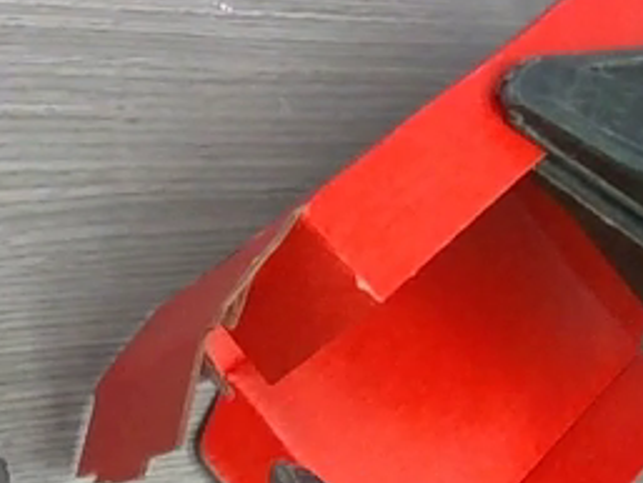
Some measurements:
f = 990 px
Question: At what distance from the camera does the spot at [371, 431] appear?
Options: 91 centimeters | 49 centimeters | 27 centimeters
Answer: 27 centimeters

Question: Along the camera's optical axis, how much farther is the spot at [611, 301] than the spot at [166, 41]?
Options: 19 centimeters | 41 centimeters | 9 centimeters | 4 centimeters
Answer: 4 centimeters

Question: What distance separates the spot at [519, 111] from the camera?
Options: 83 centimeters | 53 centimeters | 21 centimeters | 33 centimeters
Answer: 21 centimeters

Question: distance between the spot at [519, 111] and the spot at [561, 354]?
Options: 26 centimeters | 113 centimeters | 54 centimeters | 12 centimeters
Answer: 12 centimeters

